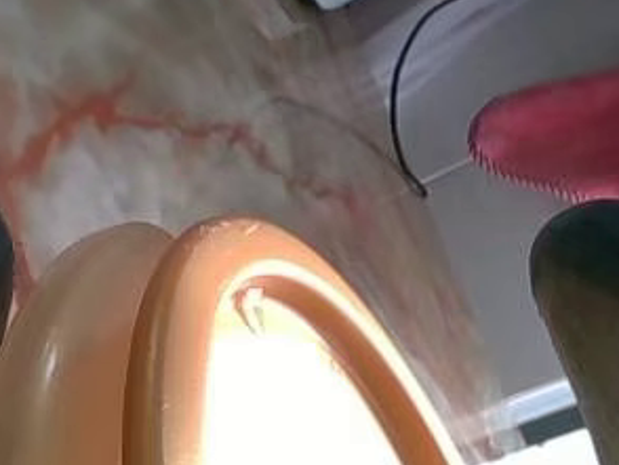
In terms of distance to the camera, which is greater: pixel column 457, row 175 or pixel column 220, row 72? Pixel column 457, row 175 is further.
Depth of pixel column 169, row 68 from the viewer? Depth: 0.292 meters.
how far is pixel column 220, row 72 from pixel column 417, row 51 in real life It comes to 0.543 meters.
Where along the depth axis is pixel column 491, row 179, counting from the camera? About 0.800 meters.
